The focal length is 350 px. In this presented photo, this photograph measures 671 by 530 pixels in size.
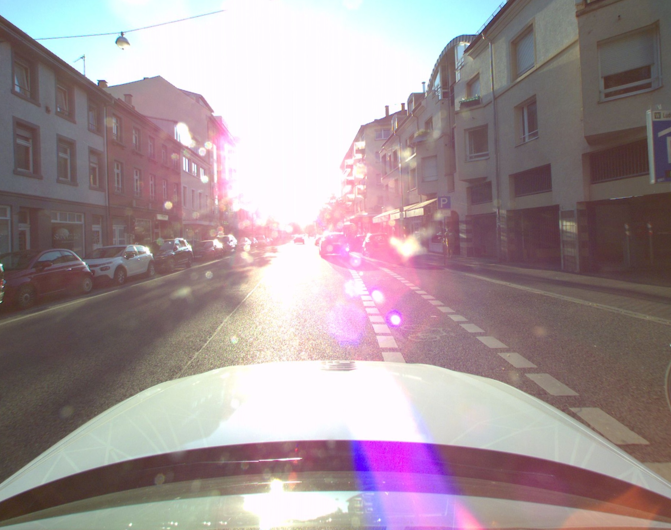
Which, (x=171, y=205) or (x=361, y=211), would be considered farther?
(x=361, y=211)

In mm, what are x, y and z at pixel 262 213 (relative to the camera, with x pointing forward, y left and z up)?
(50295, 10650, 7387)

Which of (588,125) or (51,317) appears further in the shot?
(588,125)

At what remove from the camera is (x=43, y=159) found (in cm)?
1427

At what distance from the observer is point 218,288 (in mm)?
10462

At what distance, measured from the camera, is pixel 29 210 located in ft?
46.6

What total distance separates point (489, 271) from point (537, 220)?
5.05 meters

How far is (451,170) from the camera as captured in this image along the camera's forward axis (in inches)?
869

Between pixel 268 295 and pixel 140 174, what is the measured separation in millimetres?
19619

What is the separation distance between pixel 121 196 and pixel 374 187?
33894 mm

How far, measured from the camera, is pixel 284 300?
27.4 ft

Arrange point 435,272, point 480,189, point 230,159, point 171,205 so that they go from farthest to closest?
point 230,159, point 171,205, point 480,189, point 435,272

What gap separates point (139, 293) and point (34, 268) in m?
2.58

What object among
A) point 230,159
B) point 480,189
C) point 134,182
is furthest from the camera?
point 230,159

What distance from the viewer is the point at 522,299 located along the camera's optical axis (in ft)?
26.5

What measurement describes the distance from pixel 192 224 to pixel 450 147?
23474 millimetres

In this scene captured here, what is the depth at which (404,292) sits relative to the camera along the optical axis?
9193mm

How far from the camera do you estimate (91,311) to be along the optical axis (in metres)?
7.86

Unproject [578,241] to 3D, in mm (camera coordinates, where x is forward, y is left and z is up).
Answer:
(11687, -7869, 782)

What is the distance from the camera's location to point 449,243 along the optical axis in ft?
65.1

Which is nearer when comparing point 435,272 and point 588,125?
point 588,125

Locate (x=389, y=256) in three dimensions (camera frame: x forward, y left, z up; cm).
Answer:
(2305, -345, 61)

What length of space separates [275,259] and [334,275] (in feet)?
32.5
